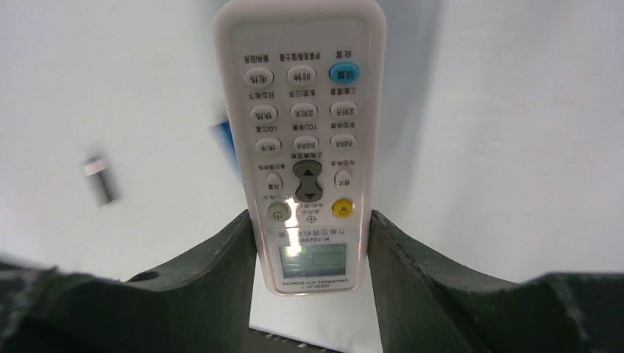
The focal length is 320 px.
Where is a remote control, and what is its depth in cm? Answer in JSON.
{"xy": [299, 48], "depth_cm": 8.6}
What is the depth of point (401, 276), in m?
0.08
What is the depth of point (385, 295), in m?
0.10
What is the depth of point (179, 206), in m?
0.25
